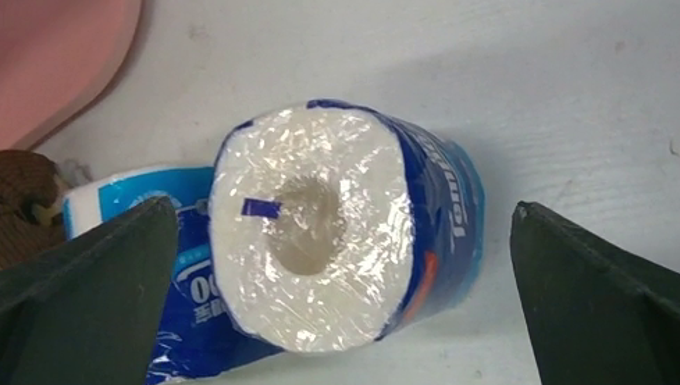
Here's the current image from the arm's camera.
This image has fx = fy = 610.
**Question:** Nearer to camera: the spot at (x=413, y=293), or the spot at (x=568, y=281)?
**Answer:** spot at (x=568, y=281)

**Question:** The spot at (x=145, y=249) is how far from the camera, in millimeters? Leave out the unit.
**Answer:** 129

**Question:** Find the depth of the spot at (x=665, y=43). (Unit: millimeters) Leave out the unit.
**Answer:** 292

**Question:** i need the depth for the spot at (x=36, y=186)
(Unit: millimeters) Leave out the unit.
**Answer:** 432

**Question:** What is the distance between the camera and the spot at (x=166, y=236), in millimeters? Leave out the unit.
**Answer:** 145

